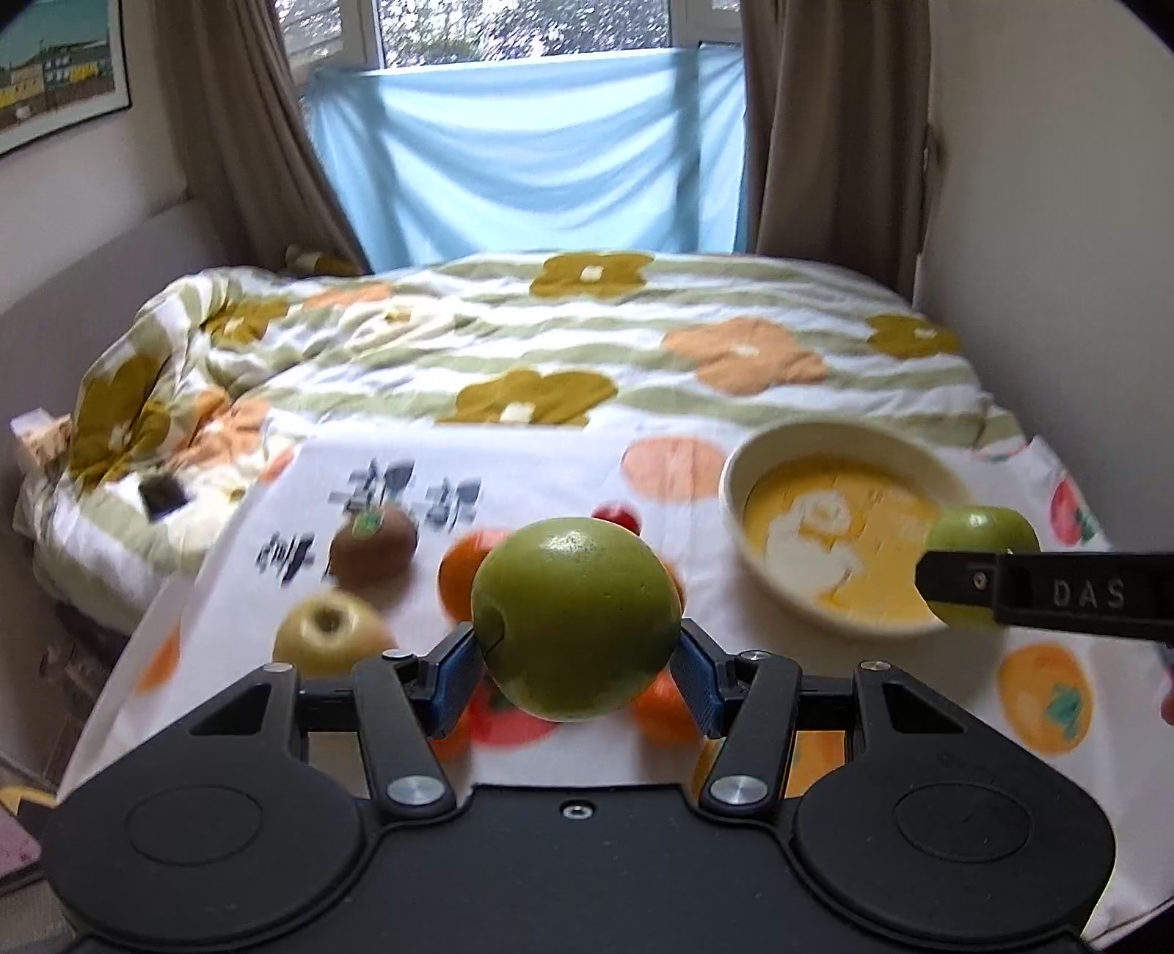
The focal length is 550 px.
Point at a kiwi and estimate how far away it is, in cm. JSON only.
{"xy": [373, 548], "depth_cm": 33.5}
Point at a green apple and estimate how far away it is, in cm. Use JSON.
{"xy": [577, 610], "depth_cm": 11.8}
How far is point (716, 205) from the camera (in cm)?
144.0
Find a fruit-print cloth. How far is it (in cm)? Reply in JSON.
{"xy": [511, 465], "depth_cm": 43.1}
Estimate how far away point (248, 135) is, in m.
1.17
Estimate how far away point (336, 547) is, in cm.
33.8
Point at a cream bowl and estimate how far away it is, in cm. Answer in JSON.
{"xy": [845, 439], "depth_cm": 39.5}
